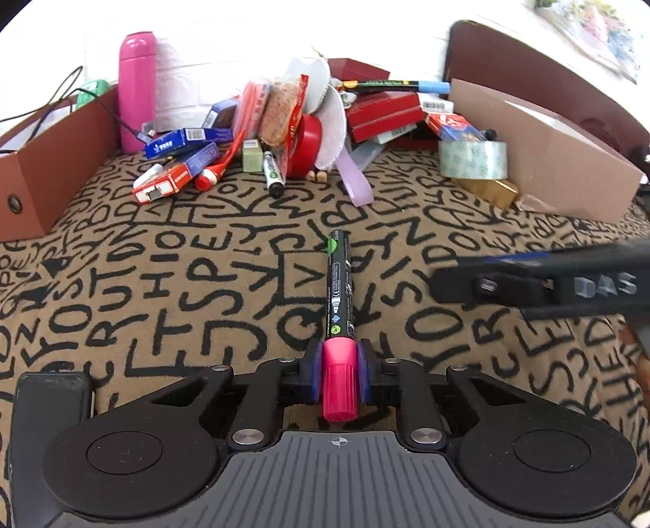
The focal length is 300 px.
Which has the larger depth value, the spot at pixel column 312, row 277 or the spot at pixel column 426, row 238?
A) the spot at pixel column 312, row 277 B) the spot at pixel column 426, row 238
B
Which has the larger depth value, the spot at pixel column 525, row 380 or the spot at pixel column 252, row 152?
A) the spot at pixel column 525, row 380 B) the spot at pixel column 252, row 152
B
Which has the larger depth value, the spot at pixel column 228, row 350 or the spot at pixel column 488, row 146?
A) the spot at pixel column 228, row 350 B) the spot at pixel column 488, row 146
B
